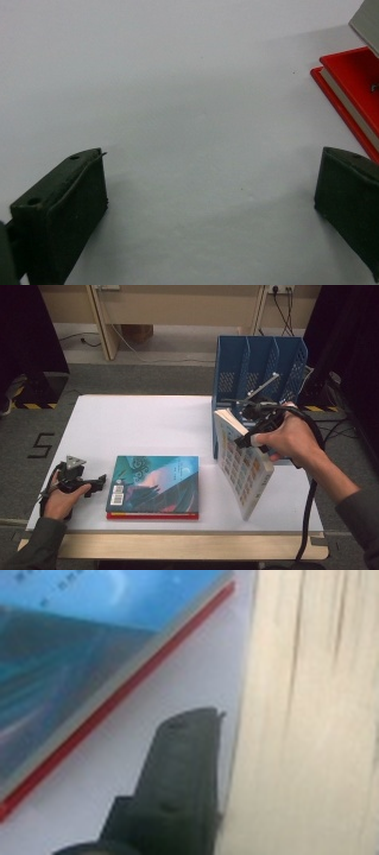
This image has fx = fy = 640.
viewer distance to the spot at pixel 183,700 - 33.8 cm
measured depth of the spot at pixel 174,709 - 33.7 cm
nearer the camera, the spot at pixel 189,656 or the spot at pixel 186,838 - the spot at pixel 186,838
